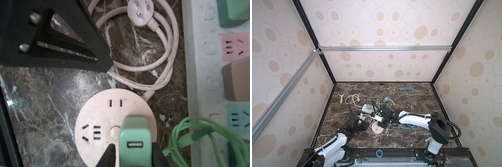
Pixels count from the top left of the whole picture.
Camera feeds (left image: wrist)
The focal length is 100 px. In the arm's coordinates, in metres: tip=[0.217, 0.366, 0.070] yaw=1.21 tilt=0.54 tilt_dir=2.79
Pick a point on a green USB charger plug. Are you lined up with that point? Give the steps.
Green USB charger plug: at (135, 134)
Spot straight below the gripper: (131, 148)
Gap right in the picture ~ 0.003 m
Gap up in the picture ~ 0.018 m
Picture right, in the arm's axes = (cos(yaw), sin(yaw)) = (cos(1.21), sin(1.21)) = (0.353, 0.936)
Picture up, in the arm's axes = (-sin(yaw), cos(yaw)) = (-0.936, 0.353)
Move = gap right * picture right + gap up * picture up = 0.003 * (0.353, 0.936) + 0.018 * (-0.936, 0.353) = (-0.016, 0.009) m
Goal = tip + move = (0.217, 0.366) + (-0.016, 0.009) = (0.201, 0.375) m
Distance to move = sqrt((-0.016)**2 + 0.009**2) = 0.018 m
Lined up (within 0.02 m)? 0.018 < 0.02, so yes
